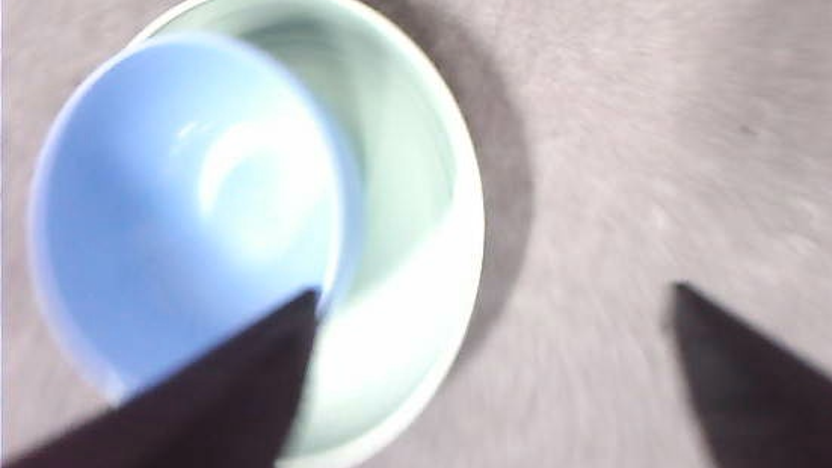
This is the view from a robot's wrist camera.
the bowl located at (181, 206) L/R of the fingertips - Left
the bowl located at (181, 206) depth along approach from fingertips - 163 millimeters
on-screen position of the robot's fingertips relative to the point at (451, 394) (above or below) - Above
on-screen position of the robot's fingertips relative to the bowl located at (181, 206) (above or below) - Below
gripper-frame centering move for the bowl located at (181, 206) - 136 millimeters left / 61 millimeters down
